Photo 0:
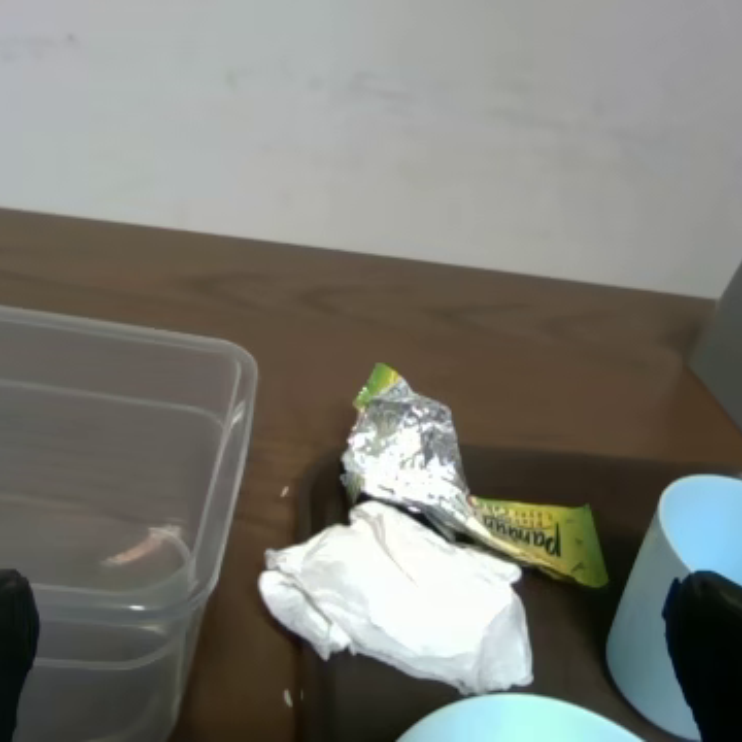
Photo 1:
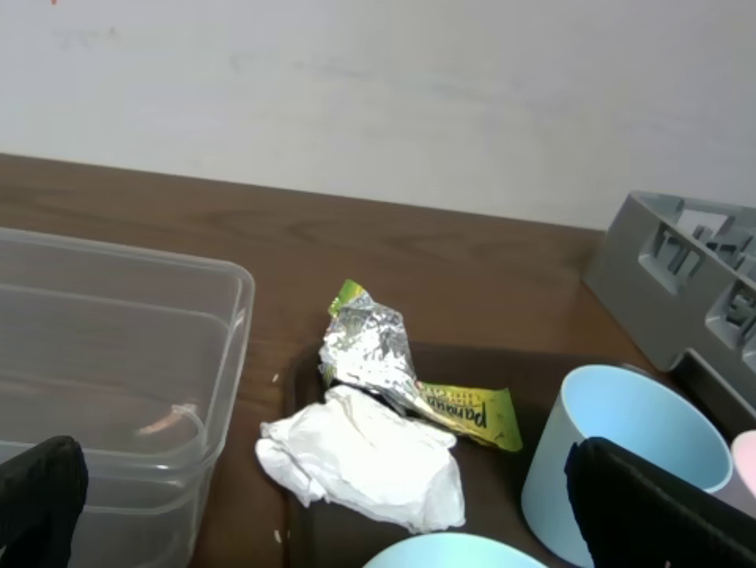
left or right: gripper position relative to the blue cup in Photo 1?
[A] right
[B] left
[B]
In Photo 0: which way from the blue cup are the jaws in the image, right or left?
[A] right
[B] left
[B]
